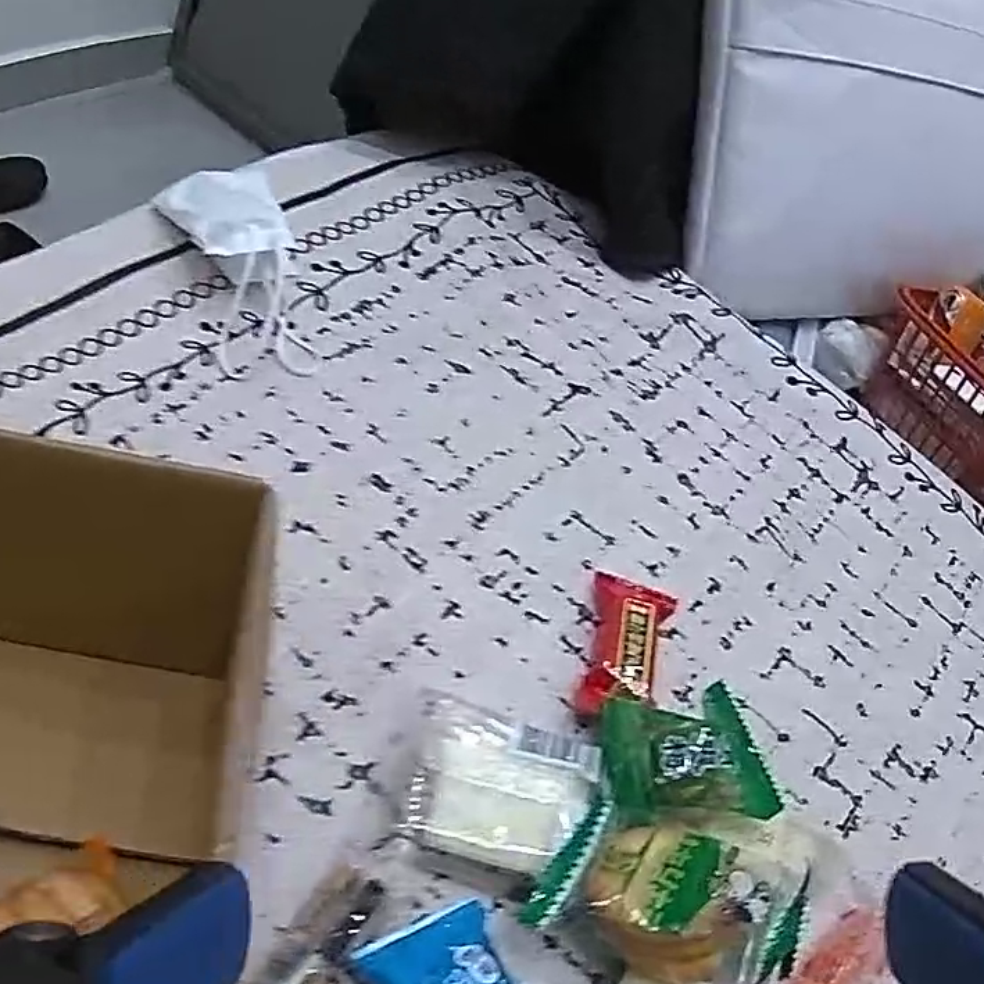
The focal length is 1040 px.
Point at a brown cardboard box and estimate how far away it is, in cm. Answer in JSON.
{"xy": [28, 548], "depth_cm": 27.4}
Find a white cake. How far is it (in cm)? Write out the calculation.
Location: (493, 797)
Opposite edges: (420, 766), (582, 816)
Span in the image = √((582 - 420)² + (816 - 766)²) = 170 px
Real span ≈ 5.3 cm
Depth = focal length × real span / span in the image = 1040 × 5.3 / 170 = 32.4 cm
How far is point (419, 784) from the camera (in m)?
0.319
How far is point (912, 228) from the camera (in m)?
0.577
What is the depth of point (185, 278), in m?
0.431
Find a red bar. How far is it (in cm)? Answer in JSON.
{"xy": [625, 639], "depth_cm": 38.3}
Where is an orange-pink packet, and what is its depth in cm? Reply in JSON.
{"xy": [838, 966], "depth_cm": 32.6}
